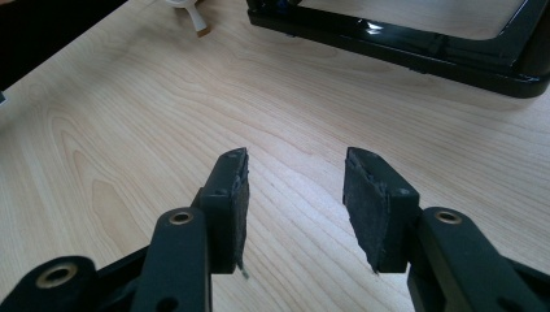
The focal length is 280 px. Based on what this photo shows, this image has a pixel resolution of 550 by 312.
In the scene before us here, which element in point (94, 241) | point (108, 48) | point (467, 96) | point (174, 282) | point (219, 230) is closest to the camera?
point (174, 282)

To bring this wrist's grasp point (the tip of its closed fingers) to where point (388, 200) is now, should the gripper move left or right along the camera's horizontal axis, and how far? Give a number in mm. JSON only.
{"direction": "right", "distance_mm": 20}

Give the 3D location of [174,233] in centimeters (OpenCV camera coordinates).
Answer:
(-2.3, 1.8, 6.4)

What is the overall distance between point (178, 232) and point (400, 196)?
0.054 meters

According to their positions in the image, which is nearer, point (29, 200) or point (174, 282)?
point (174, 282)

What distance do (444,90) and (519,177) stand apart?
0.073 meters

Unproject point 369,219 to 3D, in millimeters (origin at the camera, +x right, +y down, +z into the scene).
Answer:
(28, 18, 82)

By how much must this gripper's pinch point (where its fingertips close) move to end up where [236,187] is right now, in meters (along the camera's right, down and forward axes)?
(-0.019, 0.002, -0.035)

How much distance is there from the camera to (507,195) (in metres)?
0.146

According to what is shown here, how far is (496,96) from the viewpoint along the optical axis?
17.9cm

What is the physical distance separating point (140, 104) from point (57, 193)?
4.40 inches

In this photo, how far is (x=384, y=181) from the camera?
76 mm

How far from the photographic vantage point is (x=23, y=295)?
50 mm

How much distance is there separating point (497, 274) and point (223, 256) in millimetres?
60

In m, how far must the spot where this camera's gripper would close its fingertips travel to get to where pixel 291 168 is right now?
0.083

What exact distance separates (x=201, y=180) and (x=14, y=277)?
163 millimetres

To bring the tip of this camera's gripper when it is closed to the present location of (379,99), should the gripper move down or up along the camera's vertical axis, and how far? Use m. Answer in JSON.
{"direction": "up", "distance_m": 0.048}

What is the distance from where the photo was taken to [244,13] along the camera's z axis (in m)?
0.335

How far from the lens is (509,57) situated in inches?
6.96

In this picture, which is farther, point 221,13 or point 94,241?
point 221,13

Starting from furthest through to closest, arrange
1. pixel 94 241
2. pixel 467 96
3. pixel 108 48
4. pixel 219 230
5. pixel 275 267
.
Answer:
pixel 108 48
pixel 94 241
pixel 467 96
pixel 275 267
pixel 219 230

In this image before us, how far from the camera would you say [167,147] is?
0.803 feet

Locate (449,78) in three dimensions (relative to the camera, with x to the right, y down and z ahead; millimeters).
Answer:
(123, -54, 196)

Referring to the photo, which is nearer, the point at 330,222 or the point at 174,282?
the point at 174,282

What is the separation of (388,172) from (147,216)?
0.186 m

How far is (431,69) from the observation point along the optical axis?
0.201m

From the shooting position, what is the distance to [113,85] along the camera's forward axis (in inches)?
13.13
